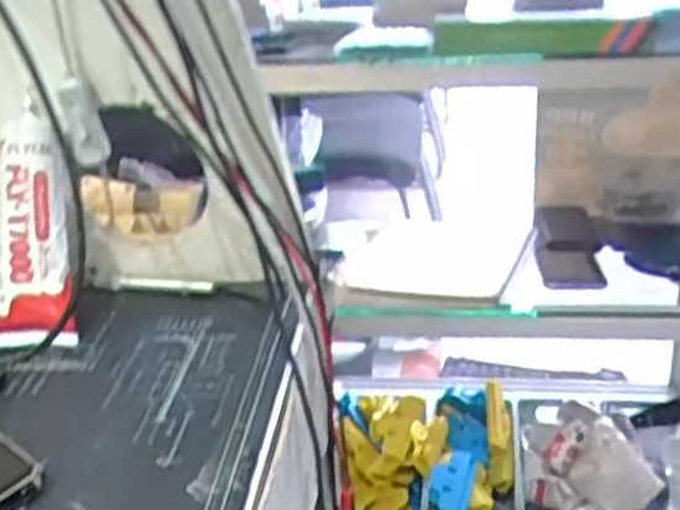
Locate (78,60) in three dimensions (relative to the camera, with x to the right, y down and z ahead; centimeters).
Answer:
(-17.3, -12.9, 63.1)

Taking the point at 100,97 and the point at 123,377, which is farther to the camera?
the point at 100,97

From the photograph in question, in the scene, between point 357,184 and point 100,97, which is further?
point 357,184

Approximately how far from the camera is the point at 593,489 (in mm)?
1045

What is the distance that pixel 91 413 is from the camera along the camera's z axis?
54.5 cm

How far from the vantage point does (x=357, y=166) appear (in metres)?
2.253

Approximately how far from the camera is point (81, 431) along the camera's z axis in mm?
529

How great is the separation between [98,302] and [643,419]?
31.58 inches

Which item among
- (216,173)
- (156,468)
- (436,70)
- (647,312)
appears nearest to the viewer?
(156,468)

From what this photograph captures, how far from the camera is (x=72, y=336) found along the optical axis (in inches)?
24.17

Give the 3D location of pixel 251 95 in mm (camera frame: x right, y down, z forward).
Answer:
(-57, -103, 610)

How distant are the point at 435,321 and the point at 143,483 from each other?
61.1cm

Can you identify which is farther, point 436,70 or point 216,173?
point 436,70

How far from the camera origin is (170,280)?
682 millimetres

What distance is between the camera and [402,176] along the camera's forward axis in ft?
7.181

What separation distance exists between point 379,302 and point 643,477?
35.4 centimetres

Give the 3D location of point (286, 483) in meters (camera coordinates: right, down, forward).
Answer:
(-0.031, 0.134, 0.557)

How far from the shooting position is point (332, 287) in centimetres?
91.8

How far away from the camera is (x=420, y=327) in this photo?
106.7cm

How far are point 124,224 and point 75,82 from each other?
0.106 metres

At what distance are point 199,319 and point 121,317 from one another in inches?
2.26

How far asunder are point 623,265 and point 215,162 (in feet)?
2.033

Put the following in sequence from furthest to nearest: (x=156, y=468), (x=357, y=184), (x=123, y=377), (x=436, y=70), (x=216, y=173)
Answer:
1. (x=357, y=184)
2. (x=436, y=70)
3. (x=216, y=173)
4. (x=123, y=377)
5. (x=156, y=468)
